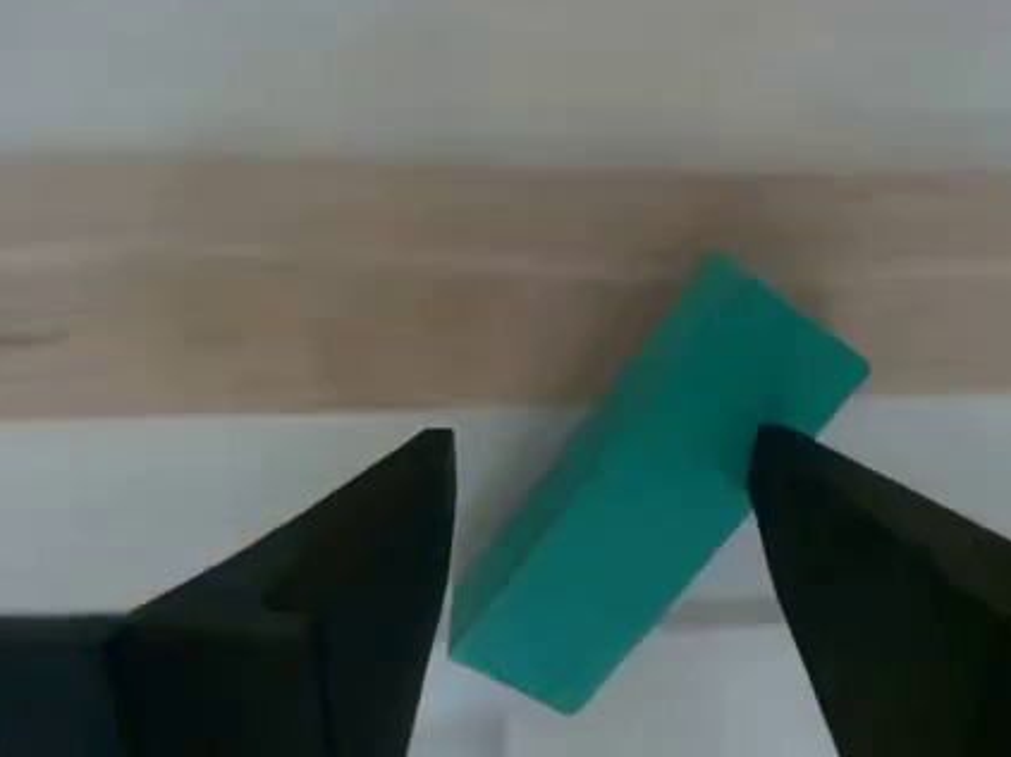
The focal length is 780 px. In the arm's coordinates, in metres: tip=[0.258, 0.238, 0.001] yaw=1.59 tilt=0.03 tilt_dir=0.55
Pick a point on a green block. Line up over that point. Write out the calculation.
Green block: pixel (660, 495)
Going straight down, the gripper lands at: (614, 461)
Gap right in the image: about 0.006 m
Gap up in the image: about -0.005 m
Image right, in the arm's axes = (cos(yaw), sin(yaw)) = (cos(1.59), sin(1.59)) = (-0.019, 1.000)
Image up, in the arm's axes = (-sin(yaw), cos(yaw)) = (-1.000, -0.019)
Move = gap right * image right + gap up * image up = 0.006 * (-0.019, 1.000) + (-0.005) * (-1.000, -0.019) = (0.005, 0.006) m
Goal = tip + move = (0.258, 0.238) + (0.005, 0.006) = (0.263, 0.244) m
Distance to move = sqrt(0.005^2 + 0.006^2) = 0.008 m
Lined up before moving (within 0.02 m)? 0.008 < 0.02, so yes
